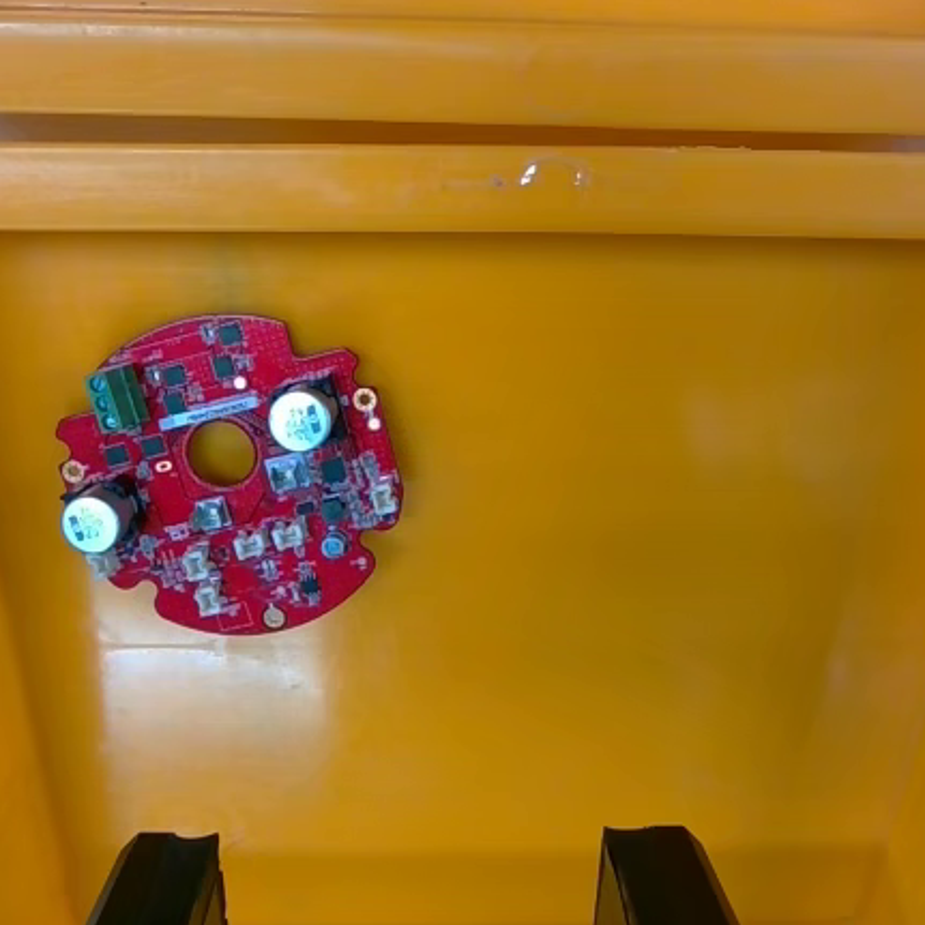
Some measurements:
A grasp on the circuit board requires a jaw opening of about 9.2 cm.
In camera coordinates, the circuit board has a depth of 23.4 cm.
